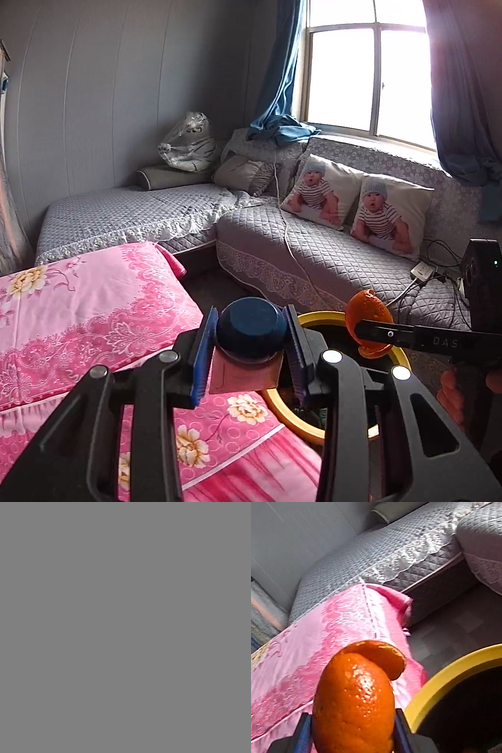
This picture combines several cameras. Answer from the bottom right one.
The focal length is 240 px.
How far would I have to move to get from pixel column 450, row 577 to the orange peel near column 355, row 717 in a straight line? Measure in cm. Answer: 115.5 cm
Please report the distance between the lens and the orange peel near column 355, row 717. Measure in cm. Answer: 9.3 cm
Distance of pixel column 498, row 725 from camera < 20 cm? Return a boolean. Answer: false
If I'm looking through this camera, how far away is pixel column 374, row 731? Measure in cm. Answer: 9.4 cm
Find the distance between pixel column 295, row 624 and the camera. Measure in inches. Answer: 27.3 in
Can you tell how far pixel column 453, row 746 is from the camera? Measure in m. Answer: 0.307 m
